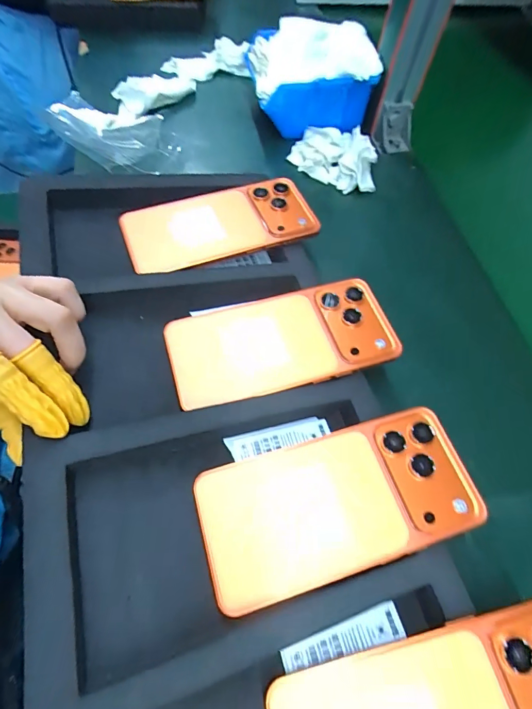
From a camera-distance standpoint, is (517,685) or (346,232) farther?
(346,232)

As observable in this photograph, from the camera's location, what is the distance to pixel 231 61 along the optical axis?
500 mm

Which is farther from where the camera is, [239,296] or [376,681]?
[239,296]

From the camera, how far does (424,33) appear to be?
37.9cm

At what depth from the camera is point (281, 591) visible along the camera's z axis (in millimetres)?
202

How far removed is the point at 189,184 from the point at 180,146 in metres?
0.140

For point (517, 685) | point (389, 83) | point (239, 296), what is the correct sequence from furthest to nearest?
point (389, 83) > point (239, 296) > point (517, 685)

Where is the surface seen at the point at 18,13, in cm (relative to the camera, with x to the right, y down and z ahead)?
(-38.6, -53.2, 58.7)

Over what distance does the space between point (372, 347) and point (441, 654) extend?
0.178m

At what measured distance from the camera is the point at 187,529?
0.218m

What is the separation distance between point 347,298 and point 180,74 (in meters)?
0.413

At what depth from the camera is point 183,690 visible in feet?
0.558

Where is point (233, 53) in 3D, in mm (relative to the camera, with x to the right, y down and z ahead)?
(-43, -404, 505)

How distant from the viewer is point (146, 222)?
0.317 metres

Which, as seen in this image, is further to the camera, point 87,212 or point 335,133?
point 335,133

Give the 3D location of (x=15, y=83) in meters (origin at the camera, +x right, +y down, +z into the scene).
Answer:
(-0.430, -0.467, 0.648)

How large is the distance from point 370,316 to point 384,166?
24.0 centimetres

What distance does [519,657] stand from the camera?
0.614ft

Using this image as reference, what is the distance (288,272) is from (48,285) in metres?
0.178

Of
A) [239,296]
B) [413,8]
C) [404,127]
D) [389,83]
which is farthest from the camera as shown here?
[404,127]

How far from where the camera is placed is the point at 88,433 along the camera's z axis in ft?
0.708

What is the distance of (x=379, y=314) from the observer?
11.24 inches

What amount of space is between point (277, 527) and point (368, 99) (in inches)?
17.56
